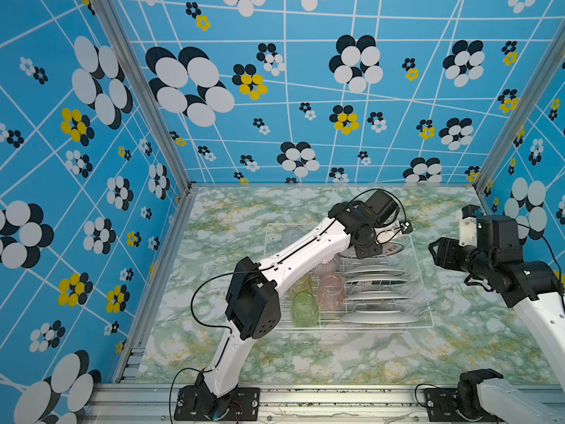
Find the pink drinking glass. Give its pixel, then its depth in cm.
(327, 294), 82.2 cm
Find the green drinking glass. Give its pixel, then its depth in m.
(303, 315), 0.795 m
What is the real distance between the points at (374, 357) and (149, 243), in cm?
79.3
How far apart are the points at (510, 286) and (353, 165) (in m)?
0.79
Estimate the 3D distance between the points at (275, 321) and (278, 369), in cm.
32.7
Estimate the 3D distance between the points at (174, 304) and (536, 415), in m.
0.89
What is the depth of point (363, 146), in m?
1.13
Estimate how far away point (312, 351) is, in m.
0.83
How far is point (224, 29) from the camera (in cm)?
83.5
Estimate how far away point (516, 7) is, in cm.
79.0
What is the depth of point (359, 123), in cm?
106.3
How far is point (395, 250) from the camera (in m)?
0.95
